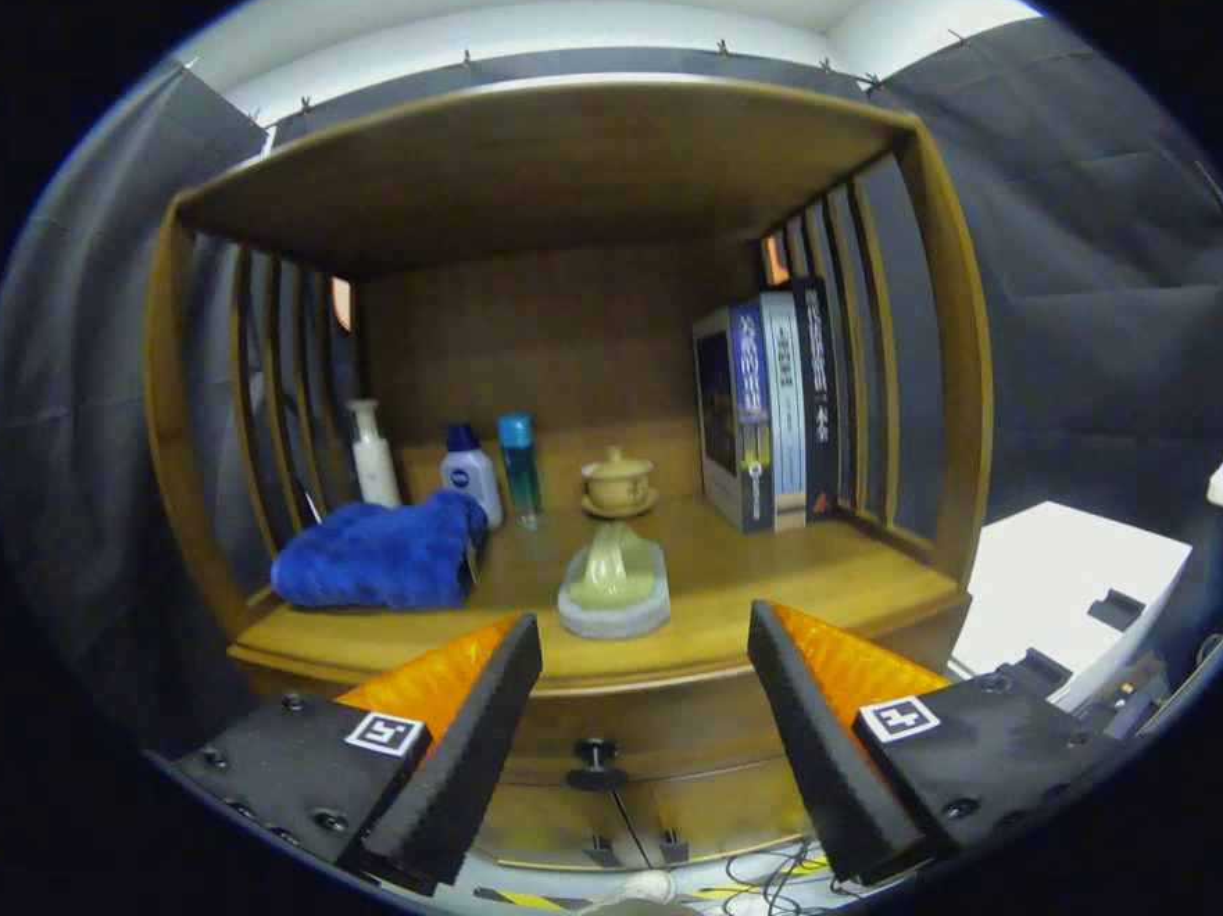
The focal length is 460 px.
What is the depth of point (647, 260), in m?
0.534
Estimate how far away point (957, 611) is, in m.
0.235
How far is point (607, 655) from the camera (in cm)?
24.2
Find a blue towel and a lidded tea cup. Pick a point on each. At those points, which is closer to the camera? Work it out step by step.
Blue towel: at (379, 557), depth ≈ 28.3 cm
Lidded tea cup: at (619, 485), depth ≈ 48.3 cm
Depths: 28.3 < 48.3
Closer to the camera: blue towel
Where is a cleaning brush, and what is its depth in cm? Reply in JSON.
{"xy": [612, 583], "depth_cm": 26.9}
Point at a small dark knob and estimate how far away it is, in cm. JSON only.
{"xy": [596, 752], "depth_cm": 21.5}
